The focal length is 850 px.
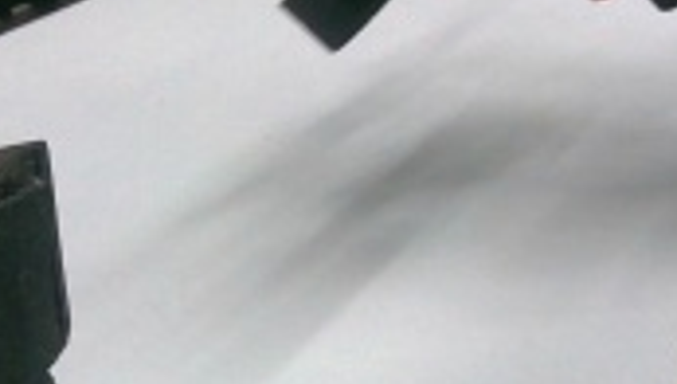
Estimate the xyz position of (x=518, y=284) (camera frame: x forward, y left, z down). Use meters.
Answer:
(0.315, -0.068, 0.034)

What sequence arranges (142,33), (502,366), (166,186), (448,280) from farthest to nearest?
(142,33) → (166,186) → (448,280) → (502,366)

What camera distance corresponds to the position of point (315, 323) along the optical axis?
31.2 cm

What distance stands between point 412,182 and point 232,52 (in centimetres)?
19.3

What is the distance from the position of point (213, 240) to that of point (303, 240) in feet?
0.127

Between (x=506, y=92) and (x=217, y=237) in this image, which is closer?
(x=217, y=237)

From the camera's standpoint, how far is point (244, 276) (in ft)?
1.119

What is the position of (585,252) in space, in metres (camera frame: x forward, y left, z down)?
(0.326, -0.096, 0.024)

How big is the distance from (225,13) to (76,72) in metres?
0.112

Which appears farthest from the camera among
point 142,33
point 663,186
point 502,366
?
point 142,33

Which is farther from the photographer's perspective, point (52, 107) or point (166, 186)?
point (52, 107)

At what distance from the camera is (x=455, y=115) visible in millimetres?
430

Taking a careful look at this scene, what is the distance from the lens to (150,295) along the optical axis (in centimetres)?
33.8

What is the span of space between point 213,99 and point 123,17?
167 mm

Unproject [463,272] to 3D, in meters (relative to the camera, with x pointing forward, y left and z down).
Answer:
(0.325, -0.048, 0.031)

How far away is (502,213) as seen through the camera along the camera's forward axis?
354 millimetres

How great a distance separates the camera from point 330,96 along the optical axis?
463 millimetres

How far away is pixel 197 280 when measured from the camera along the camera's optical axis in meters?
0.343

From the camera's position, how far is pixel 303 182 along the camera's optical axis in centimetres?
39.5

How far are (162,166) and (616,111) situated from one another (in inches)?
8.87

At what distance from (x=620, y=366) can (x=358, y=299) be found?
0.097 meters

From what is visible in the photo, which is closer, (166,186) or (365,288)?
(365,288)

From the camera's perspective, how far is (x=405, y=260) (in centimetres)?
33.6
